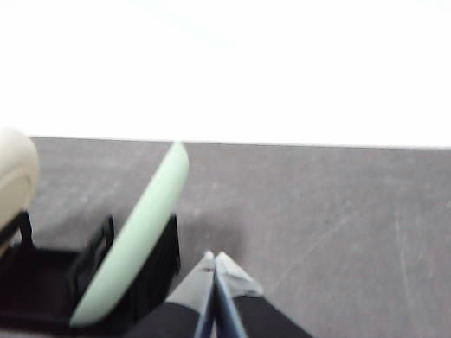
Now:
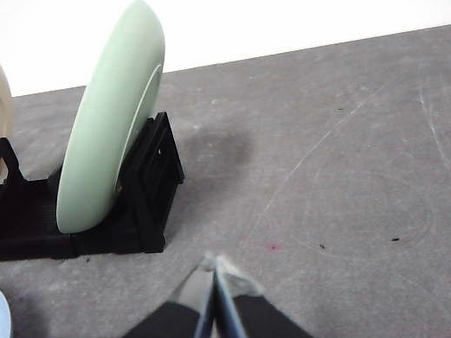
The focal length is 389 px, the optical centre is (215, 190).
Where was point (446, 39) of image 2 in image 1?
[426, 164]
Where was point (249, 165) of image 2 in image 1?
hidden
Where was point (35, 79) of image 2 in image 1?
[49, 124]
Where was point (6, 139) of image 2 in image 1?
[26, 213]
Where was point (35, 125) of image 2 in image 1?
[45, 176]
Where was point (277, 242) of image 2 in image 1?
out of view
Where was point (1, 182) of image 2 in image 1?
[12, 245]
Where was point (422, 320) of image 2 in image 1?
out of view
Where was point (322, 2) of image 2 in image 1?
[323, 109]
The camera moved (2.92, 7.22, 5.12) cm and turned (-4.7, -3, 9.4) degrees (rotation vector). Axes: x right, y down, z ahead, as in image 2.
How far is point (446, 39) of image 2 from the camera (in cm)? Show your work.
Same point in image 1: (426, 164)
Lens distortion: small
Without the rotation = (426, 164) rotated by (4.7, 3, -9.4) degrees = (446, 93)
Shift in y = 93 - 39 = 54 px
Pixels from centre = 93 - 190 = -97 px
Depth = (focal length * move down - pixels from centre * move ahead) / shift = (389 * 7.22 - (-97) * 5.12) / 54 = (2808.58 - (-496.64)) / 54 = 3305.22 / 54 = 61.2 cm
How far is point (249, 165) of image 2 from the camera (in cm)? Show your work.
Same point in image 1: hidden, so can't triangulate
Estimated depth ~ 41.8 cm
